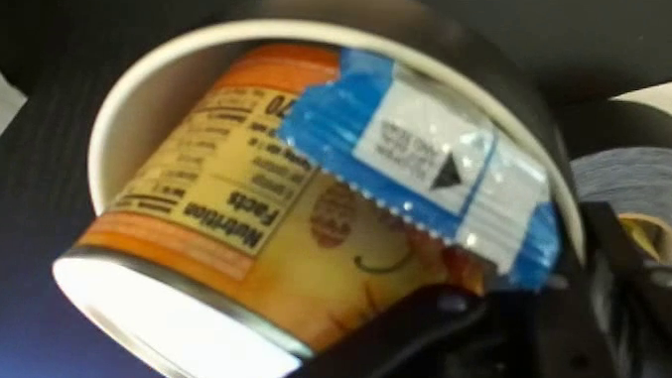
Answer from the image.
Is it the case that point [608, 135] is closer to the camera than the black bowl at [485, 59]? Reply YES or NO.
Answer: NO.
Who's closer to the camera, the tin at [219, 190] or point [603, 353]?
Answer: Point [603, 353] is the nearer one.
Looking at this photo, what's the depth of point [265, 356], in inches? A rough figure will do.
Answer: Somewhere near 5 inches.
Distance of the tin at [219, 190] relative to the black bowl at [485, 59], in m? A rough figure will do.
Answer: Just about 0.06 meters.
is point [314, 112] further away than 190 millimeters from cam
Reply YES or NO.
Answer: NO.
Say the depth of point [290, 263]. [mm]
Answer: Its depth is about 128 millimeters.
